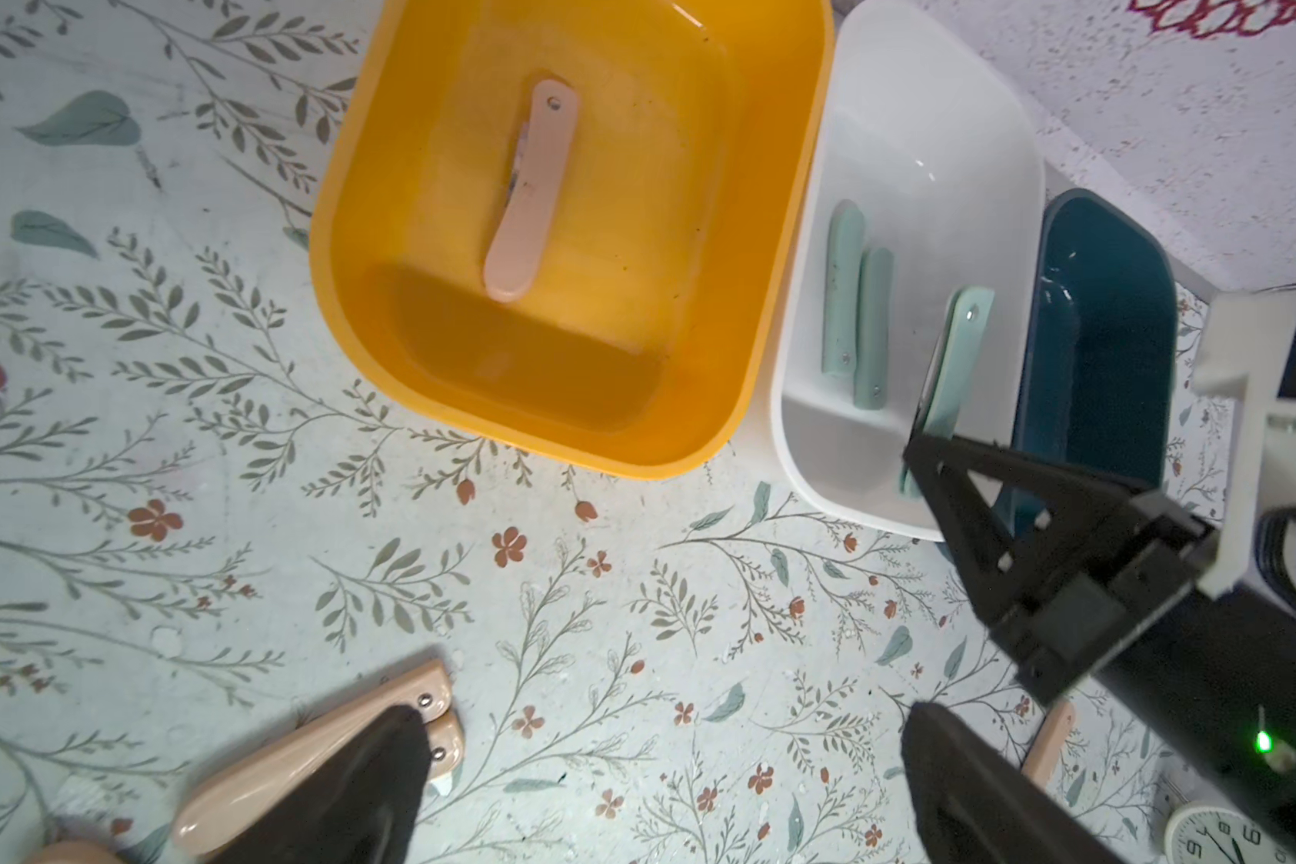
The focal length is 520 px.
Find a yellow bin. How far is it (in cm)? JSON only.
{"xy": [603, 371], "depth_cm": 25.8}
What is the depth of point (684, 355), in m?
0.268
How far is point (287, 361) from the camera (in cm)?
20.9
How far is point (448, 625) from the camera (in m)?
0.233
